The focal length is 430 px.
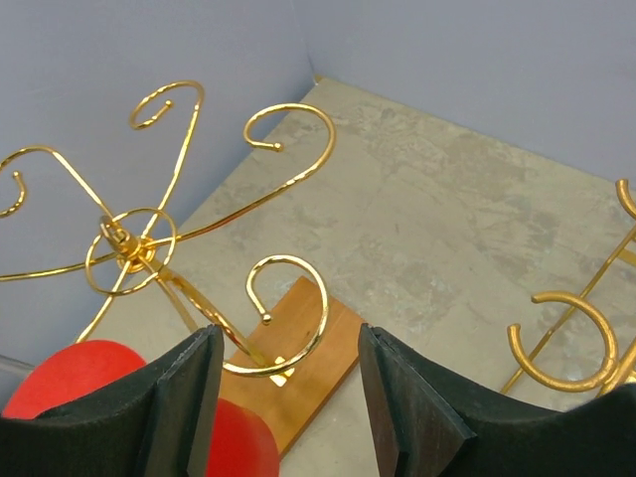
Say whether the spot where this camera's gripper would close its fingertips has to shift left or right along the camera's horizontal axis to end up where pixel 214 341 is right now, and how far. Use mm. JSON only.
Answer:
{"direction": "left", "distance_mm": 22}

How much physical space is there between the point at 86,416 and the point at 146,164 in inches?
22.75

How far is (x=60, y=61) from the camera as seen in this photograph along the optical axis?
44.9 centimetres

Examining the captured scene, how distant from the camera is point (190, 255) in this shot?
0.613 m

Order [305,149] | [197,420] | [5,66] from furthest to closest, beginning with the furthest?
[305,149]
[5,66]
[197,420]

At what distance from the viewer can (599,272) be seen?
469mm

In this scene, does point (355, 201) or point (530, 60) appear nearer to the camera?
point (530, 60)

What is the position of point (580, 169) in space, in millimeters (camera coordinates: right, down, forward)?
(319, -84, 538)

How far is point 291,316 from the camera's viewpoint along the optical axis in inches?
20.13

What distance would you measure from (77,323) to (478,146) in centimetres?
61.7

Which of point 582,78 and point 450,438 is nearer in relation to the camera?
point 450,438

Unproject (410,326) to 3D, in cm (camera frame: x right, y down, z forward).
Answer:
(10.4, 10.0, 49.2)

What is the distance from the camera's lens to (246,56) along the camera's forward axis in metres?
0.631

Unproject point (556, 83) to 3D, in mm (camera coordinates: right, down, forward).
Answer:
(258, -167, 479)

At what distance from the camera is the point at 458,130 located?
0.612m

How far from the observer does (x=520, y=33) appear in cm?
46.3

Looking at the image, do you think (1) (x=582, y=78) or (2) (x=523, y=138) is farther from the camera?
(2) (x=523, y=138)

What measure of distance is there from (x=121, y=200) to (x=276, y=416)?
35.4 centimetres

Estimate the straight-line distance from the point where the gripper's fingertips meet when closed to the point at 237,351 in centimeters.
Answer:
37.9

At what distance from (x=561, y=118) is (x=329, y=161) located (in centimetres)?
29.6

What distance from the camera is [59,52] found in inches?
17.49

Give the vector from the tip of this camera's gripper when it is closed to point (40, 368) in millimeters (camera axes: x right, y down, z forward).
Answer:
(-111, 28, 31)

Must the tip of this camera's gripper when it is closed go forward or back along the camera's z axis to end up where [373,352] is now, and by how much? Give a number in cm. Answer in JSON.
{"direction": "back", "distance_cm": 2.5}

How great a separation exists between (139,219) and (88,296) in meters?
0.135

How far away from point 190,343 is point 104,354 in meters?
0.084

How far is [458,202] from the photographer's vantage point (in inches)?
21.92

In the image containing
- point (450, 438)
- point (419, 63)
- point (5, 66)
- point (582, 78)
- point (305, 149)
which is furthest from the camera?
point (305, 149)
